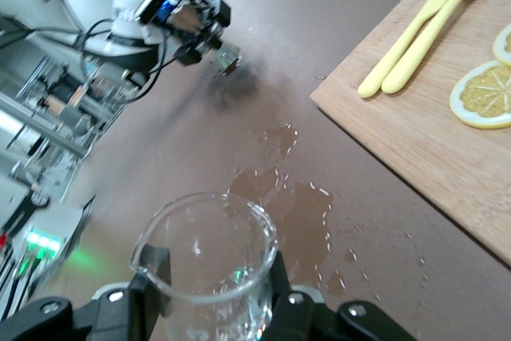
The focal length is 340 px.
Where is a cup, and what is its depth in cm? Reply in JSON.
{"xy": [218, 237], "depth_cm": 16.2}
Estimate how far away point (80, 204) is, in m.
1.026
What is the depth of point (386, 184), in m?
0.271
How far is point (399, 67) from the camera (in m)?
0.298
